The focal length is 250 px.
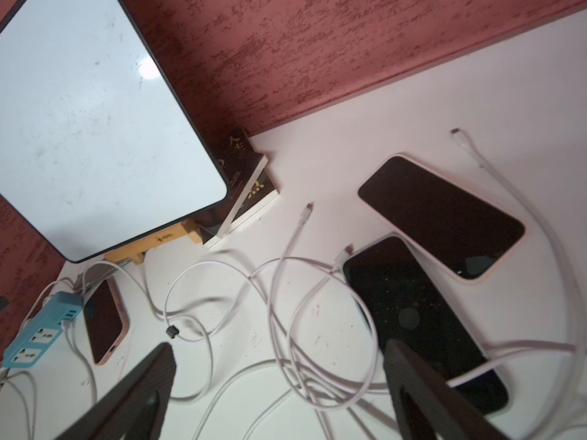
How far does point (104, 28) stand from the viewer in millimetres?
260

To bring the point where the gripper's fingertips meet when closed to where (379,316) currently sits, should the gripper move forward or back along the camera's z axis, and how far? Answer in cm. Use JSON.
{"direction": "forward", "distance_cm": 15.6}

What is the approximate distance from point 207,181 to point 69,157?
0.735 feet

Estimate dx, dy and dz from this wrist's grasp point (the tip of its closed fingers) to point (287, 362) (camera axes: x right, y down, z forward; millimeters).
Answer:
(-2, 97, 177)

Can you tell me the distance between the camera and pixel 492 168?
0.909 ft

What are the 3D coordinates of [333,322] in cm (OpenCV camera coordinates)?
(4.2, 10.4, 27.6)

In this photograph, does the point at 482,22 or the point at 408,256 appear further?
the point at 482,22

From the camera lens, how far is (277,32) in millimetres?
366

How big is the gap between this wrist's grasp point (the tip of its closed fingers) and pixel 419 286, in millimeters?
201

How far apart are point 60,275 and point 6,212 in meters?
0.20

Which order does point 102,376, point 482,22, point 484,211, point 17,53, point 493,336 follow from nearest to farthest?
point 493,336, point 484,211, point 17,53, point 482,22, point 102,376

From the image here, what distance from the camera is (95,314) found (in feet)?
1.47

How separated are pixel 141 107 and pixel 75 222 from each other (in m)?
0.27

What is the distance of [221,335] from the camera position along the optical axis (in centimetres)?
32.5

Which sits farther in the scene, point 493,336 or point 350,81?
point 350,81

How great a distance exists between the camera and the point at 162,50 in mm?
389

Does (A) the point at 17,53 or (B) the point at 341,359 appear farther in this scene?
(A) the point at 17,53

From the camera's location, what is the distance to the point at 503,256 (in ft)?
0.77

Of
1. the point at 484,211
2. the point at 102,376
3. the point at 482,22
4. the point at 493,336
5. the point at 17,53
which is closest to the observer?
the point at 493,336

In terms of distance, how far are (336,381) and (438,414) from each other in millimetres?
206

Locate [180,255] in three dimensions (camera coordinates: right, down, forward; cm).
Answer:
(-20.5, 5.9, 43.2)

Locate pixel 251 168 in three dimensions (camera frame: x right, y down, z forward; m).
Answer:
(-0.071, -0.079, 0.402)

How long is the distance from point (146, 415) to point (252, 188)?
341mm

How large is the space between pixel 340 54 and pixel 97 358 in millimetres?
613

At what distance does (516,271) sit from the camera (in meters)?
0.23

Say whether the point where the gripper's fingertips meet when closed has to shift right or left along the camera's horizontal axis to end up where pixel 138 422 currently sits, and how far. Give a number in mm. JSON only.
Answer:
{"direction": "left", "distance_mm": 42}

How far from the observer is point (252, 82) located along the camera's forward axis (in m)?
0.43
